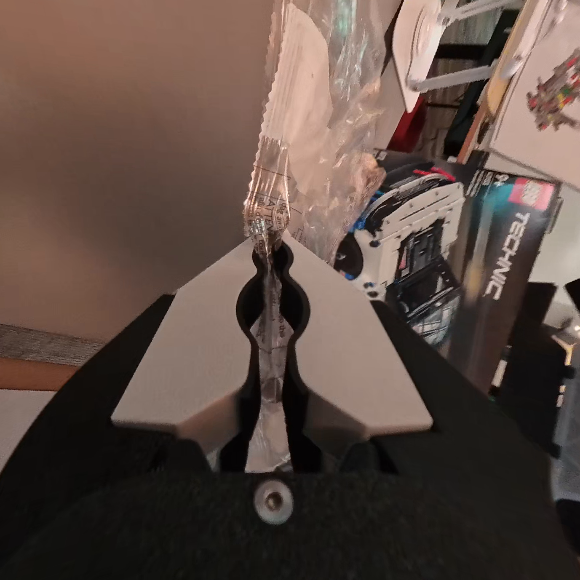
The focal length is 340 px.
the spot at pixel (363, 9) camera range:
0.136 m.
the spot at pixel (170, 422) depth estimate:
0.065 m.
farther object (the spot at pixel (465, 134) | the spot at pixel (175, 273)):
The spot at pixel (465, 134).
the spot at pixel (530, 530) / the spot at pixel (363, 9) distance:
0.175 m.
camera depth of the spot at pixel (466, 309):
0.374 m.
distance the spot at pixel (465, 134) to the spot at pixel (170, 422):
2.116 m.
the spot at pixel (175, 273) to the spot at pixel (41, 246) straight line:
0.109 m.
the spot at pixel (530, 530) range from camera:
0.055 m.
